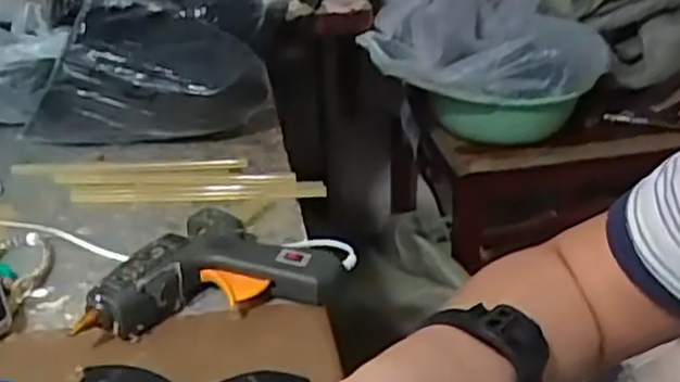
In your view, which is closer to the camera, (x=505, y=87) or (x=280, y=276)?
(x=280, y=276)

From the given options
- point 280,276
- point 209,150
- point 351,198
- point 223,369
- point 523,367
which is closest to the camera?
point 523,367

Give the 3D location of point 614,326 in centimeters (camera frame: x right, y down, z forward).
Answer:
(15.4, 7.6, 40.6)

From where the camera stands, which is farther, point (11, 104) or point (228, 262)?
point (11, 104)

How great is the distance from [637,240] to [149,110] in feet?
2.02

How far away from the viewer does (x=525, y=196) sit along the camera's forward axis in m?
1.30

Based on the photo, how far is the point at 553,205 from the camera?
4.298ft

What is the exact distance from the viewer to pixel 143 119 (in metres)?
0.84

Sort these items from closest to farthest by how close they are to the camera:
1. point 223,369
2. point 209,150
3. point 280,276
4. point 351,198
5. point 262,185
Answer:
1. point 223,369
2. point 280,276
3. point 262,185
4. point 209,150
5. point 351,198

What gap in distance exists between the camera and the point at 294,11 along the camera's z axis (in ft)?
3.75

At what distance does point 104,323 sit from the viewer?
55.4 cm

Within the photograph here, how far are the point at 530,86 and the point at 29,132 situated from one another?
0.76m

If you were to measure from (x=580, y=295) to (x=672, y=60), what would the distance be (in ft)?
4.03

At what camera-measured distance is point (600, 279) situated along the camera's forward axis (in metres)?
0.41

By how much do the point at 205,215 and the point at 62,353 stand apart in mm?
170

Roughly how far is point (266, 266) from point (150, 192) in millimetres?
226

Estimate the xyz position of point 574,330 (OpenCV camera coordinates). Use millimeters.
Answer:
(133, 79, 410)

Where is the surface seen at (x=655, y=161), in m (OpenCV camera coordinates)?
(0.579, -0.055, 1.327)

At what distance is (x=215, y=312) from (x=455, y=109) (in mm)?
710

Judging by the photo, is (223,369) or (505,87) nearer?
(223,369)

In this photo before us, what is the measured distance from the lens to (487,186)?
4.217 ft

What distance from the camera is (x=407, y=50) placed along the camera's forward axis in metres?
1.27

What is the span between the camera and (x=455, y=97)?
1194 millimetres
